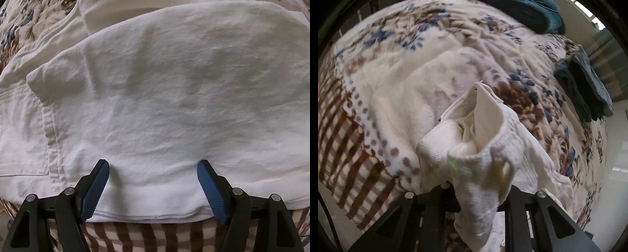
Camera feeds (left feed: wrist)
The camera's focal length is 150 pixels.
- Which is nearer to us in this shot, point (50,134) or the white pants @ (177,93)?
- It's the white pants @ (177,93).
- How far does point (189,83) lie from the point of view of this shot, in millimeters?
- 93 mm.
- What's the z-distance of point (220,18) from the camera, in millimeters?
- Point (220,18) sits about 69 mm away.
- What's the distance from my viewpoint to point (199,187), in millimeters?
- About 109 mm from the camera.
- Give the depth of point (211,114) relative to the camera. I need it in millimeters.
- I'd say 96 mm.
